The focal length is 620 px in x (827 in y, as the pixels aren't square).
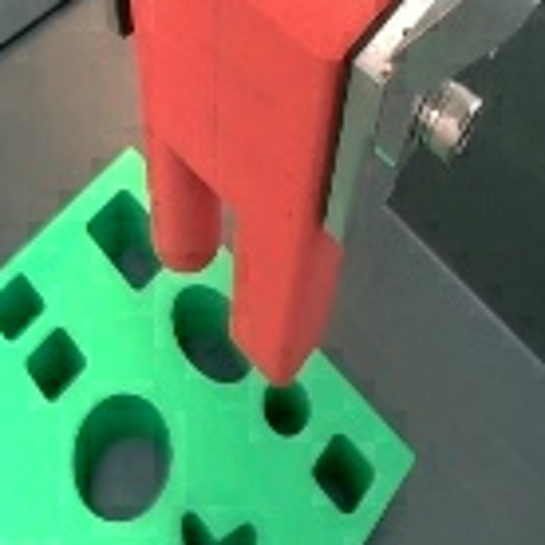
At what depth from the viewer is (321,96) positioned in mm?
110

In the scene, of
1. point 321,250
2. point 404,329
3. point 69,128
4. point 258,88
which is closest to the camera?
point 258,88

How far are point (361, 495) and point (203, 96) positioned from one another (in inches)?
10.00

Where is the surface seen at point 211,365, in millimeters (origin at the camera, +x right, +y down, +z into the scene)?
(-40, 45, 403)

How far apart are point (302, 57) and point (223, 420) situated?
0.250 metres

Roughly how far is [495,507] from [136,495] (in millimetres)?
214

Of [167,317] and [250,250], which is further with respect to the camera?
[167,317]

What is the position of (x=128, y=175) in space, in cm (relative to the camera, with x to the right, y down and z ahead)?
(-9.5, -4.8, 39.8)

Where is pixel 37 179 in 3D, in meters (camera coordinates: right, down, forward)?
(-0.178, -0.053, 0.449)

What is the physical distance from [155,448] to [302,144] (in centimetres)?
28.2

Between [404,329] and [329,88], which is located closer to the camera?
[329,88]

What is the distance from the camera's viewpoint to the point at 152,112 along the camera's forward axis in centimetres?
15.3

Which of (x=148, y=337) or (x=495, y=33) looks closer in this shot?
(x=495, y=33)

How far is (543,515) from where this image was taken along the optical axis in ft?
1.280

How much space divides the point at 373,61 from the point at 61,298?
0.294m

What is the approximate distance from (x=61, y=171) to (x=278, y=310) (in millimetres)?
344

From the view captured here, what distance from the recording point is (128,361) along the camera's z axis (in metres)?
0.347

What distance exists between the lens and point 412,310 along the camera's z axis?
17.22 inches

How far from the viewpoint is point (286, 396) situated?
14.53 inches

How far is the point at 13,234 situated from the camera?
0.428m

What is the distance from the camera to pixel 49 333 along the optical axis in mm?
348

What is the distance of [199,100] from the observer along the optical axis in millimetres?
136

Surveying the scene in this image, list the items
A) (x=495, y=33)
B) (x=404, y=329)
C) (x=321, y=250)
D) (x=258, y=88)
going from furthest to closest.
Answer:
(x=404, y=329) > (x=321, y=250) > (x=258, y=88) > (x=495, y=33)
